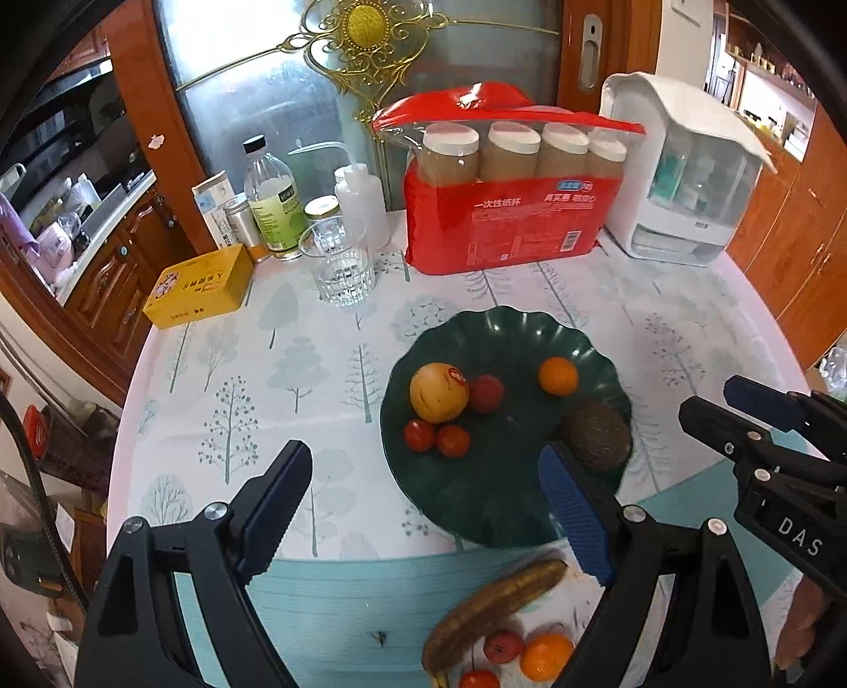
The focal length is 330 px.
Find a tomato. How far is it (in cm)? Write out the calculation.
Location: (419, 433)
Edges: (419, 419), (419, 451)
Size in pixels = 451 - 419 = 32 px
Actual size: about 2.8 cm
Distance from the camera = focal length * actual size / size in pixels = 330 * 2.8 / 32 = 28.9 cm
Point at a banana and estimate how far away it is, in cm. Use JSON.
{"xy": [480, 615], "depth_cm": 18.3}
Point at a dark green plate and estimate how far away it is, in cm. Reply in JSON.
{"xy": [486, 498], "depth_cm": 25.8}
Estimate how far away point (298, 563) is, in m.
0.24
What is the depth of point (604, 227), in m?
0.47
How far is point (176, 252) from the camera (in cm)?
128.3
